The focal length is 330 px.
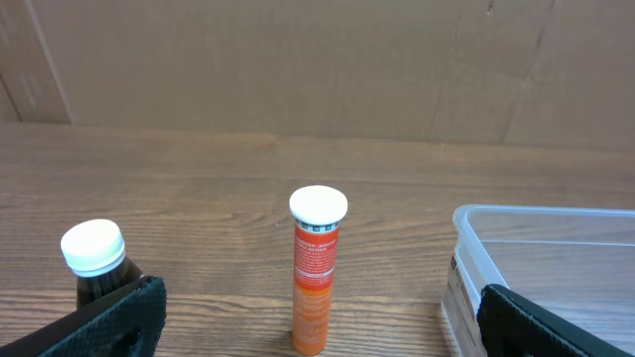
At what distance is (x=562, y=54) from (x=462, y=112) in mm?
182

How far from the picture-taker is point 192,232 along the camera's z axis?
36.8 centimetres

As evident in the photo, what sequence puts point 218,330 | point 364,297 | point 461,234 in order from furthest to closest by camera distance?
point 364,297 > point 218,330 > point 461,234

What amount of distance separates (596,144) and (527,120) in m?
0.161

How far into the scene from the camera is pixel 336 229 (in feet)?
0.617

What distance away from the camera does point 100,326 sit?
69mm

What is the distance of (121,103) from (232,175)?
0.279m

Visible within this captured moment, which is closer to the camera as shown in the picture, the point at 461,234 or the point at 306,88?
the point at 461,234

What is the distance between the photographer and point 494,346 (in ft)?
0.285

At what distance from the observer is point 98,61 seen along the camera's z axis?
1.789 feet

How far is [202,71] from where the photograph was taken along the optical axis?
0.555m

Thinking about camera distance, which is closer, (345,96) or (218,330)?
(218,330)

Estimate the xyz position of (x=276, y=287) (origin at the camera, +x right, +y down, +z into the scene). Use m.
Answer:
(-0.037, 0.102, 0.306)

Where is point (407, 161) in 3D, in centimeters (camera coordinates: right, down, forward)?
(15.0, -2.8, 54.6)

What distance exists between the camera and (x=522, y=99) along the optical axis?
0.584 metres

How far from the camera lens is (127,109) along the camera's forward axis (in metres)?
0.588

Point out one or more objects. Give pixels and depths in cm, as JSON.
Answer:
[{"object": "tube", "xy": [315, 265], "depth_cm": 19.7}]

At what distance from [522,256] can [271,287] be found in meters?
0.222
